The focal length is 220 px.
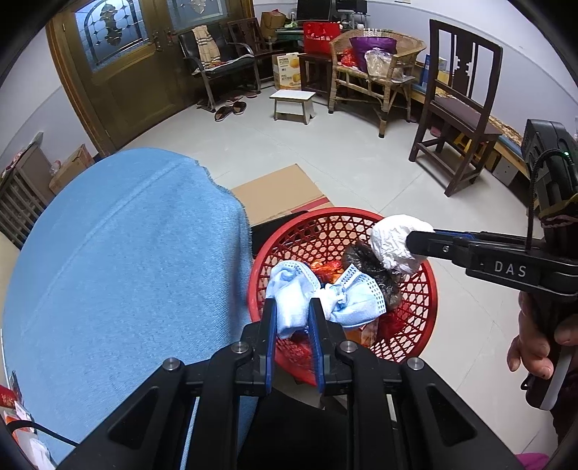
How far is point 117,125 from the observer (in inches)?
62.25

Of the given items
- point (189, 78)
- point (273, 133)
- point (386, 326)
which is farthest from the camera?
point (189, 78)

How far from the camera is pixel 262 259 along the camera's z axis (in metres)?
0.281

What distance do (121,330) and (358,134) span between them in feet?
5.326

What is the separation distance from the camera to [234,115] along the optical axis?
1.670 metres

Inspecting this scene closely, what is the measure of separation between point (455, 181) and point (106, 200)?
4.765 feet

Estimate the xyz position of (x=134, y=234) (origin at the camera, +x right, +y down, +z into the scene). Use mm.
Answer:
(-217, -19, 259)

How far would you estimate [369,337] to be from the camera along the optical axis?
0.285 metres

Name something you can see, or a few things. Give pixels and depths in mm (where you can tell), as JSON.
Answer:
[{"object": "white stool", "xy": [292, 103], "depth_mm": 1367}, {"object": "dark wooden chair", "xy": [466, 119]}, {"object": "blue-covered table", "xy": [119, 260], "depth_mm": 239}, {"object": "red mesh basket", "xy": [415, 310]}, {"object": "crumpled white tissue", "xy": [393, 246], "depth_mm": 182}, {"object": "wicker chair", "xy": [375, 68], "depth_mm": 988}]

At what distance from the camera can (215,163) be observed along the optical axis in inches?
51.66

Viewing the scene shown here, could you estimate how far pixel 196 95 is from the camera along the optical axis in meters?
1.996

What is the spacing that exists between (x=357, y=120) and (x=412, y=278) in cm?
161.1

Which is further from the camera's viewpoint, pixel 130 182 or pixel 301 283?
pixel 130 182

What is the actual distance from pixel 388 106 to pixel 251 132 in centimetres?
101.0

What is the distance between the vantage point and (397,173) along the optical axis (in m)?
1.133

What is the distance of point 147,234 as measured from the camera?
25.6 cm

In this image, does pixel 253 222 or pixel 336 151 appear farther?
pixel 336 151

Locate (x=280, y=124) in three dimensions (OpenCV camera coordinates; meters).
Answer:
(-0.057, -0.925, 1.491)
